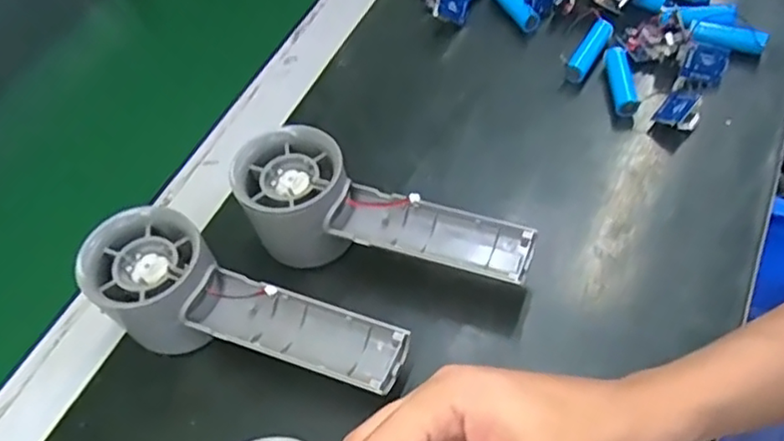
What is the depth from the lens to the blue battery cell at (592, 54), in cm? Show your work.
Edges: (608, 21), (569, 81)
Physical size parallel to the image plane ≈ 4.8 cm
Size in pixels = √((608 − 569)² + (81 − 21)²) = 72 px
Focal length ≈ 640 px
Distance from the camera = focal length × physical size ÷ size in pixels = 640 × 4.8 ÷ 72 = 42.7 cm
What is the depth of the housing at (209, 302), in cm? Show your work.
Edges: (85, 239), (386, 395)
Physical size parallel to the image plane ≈ 16.5 cm
Size in pixels = √((386 − 85)² + (395 − 239)²) = 339 px
Distance from the camera = focal length × physical size ÷ size in pixels = 640 × 16.5 ÷ 339 = 31.2 cm
